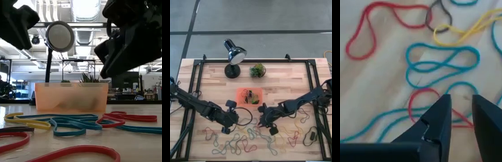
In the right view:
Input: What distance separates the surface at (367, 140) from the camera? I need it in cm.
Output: About 17.0cm
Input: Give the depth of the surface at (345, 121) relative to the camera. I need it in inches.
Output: About 7.1in
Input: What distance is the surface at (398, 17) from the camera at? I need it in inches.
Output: About 8.7in
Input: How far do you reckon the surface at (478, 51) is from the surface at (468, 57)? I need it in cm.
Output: About 1.4cm
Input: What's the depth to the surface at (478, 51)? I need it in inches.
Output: About 7.4in
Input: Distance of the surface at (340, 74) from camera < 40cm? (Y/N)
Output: Y
